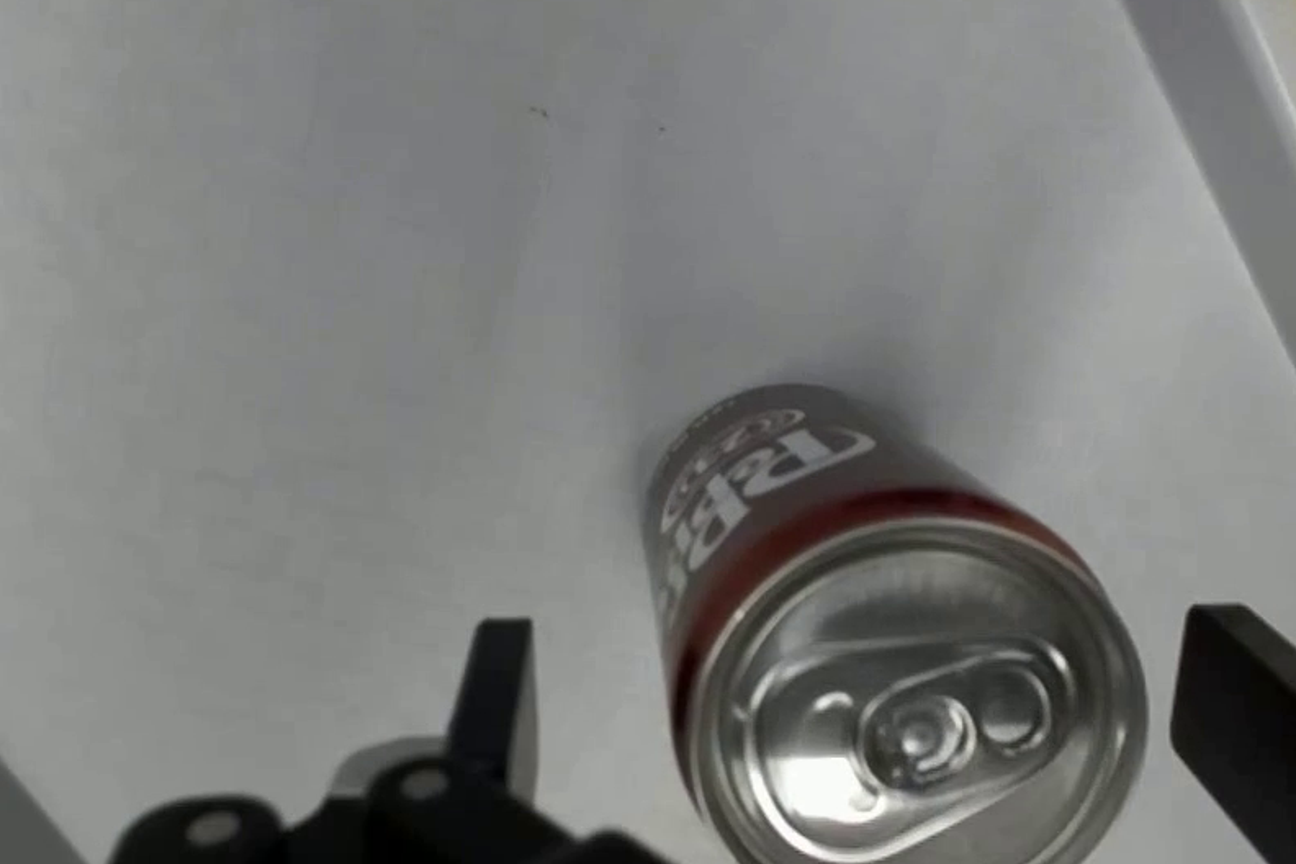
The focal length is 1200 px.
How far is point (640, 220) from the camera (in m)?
0.23
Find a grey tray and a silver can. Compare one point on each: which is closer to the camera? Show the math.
Grey tray: at (197, 282), depth ≈ 22.7 cm
Silver can: at (902, 658), depth ≈ 14.7 cm
Comparison: 14.7 < 22.7
Answer: silver can
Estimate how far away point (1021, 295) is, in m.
0.23
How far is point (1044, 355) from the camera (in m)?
0.24
